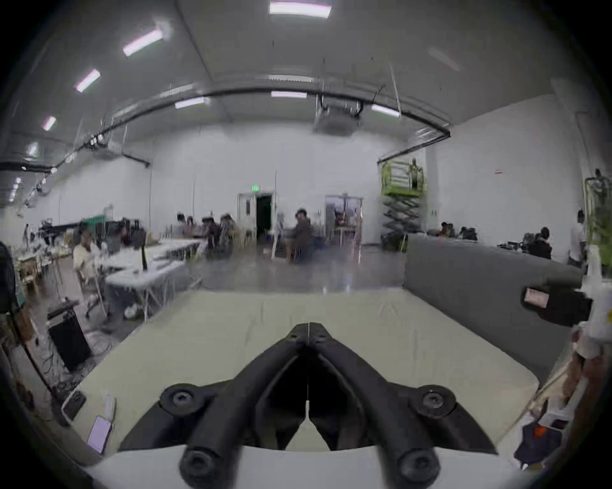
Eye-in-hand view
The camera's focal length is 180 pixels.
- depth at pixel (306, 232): 170.8 in
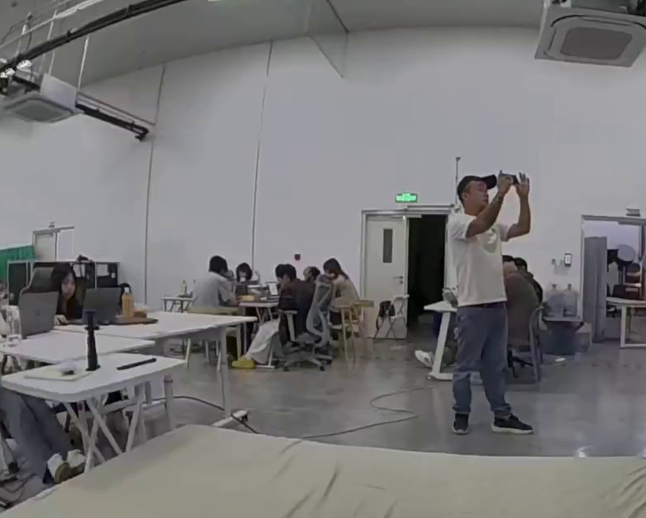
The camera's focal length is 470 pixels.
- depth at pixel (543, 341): 217.4 in
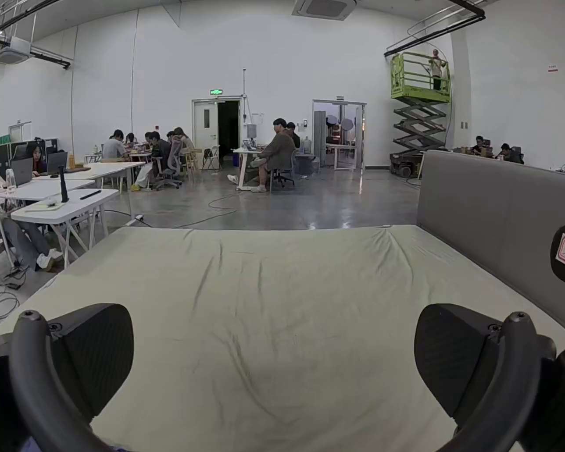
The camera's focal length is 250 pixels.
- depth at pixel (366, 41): 233.0 in
